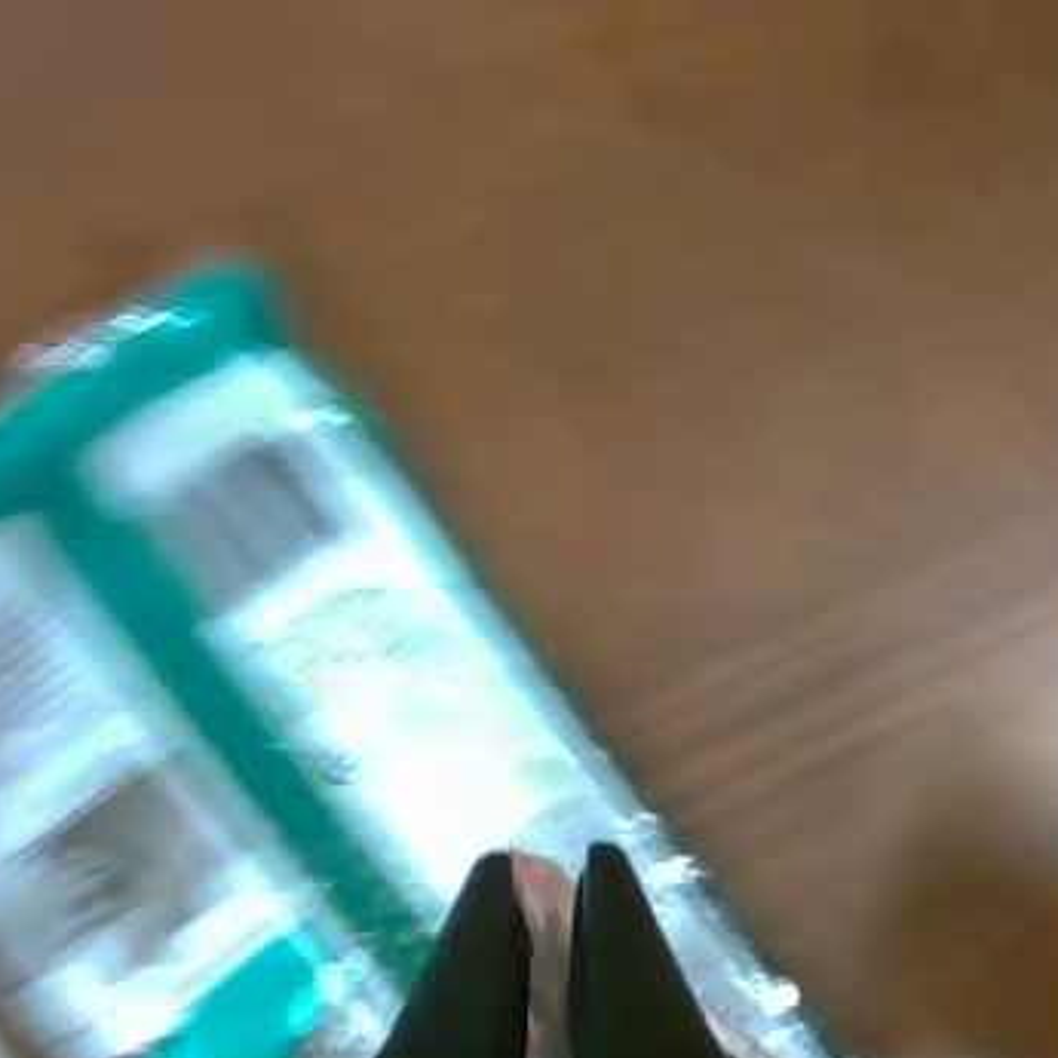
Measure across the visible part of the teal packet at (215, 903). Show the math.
True size ≈ 13.6 cm
Opposite edges: (34, 1042), (534, 661)
Size in pixels = √((534 − 34)² + (1042 − 661)²) = 629 px
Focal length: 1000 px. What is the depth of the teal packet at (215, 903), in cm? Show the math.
Depth = focal length × true size ÷ size in pixels = 1000 × 13.6 ÷ 629 = 21.6 cm
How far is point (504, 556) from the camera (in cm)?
25.5
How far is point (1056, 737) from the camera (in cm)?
27.8
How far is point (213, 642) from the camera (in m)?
0.22
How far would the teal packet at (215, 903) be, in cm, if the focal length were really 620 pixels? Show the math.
Depth = focal length × true size ÷ size in pixels = 620 × 13.6 ÷ 629 = 13.4 cm
